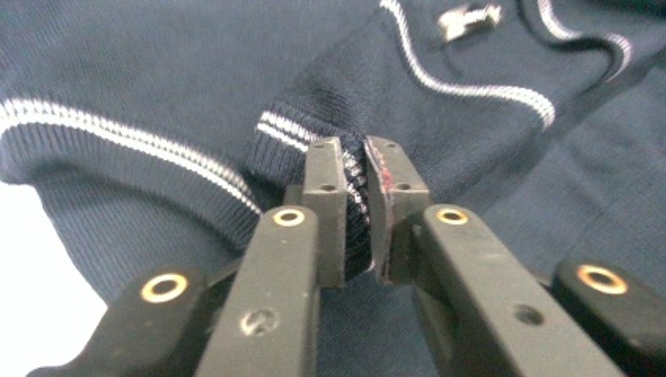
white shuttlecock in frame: no
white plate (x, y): not found
